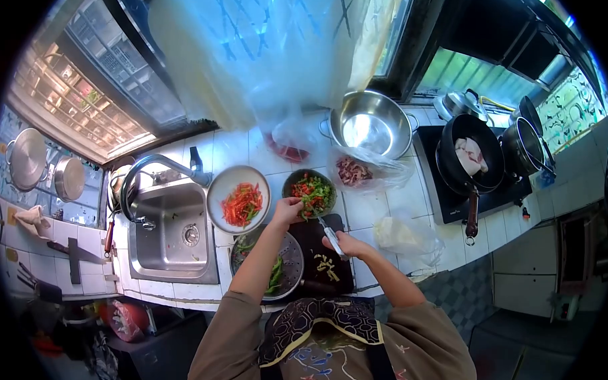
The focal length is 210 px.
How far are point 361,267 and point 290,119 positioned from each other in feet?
1.720

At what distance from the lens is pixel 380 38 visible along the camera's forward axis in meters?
0.418

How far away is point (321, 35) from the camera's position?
15.69 inches

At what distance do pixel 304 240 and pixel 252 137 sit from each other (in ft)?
1.388

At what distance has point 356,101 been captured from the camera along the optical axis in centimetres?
62.2

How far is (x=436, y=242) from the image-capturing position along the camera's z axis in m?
0.402

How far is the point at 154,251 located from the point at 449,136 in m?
1.326

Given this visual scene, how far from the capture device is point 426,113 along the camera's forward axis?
0.751m

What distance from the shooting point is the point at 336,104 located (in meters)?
0.643

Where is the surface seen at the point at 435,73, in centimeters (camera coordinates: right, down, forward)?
(59.5, -53.6, 68.8)

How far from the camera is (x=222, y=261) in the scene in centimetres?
64.0

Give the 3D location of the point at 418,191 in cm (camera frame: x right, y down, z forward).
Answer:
(40.4, 0.5, 65.2)

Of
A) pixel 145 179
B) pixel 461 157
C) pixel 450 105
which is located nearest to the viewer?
pixel 461 157

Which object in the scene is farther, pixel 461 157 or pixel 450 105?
pixel 450 105

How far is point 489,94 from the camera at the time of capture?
690mm

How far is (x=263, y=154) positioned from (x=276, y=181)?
0.374 feet

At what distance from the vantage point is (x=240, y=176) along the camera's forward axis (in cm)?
64.9

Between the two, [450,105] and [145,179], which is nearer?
[450,105]

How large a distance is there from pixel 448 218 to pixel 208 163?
2.935 ft

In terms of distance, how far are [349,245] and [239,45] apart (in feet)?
1.834

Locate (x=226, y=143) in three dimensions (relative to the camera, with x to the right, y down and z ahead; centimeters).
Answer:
(-30.4, -18.5, 76.0)

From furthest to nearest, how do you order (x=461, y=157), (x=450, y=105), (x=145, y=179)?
(x=145, y=179)
(x=450, y=105)
(x=461, y=157)
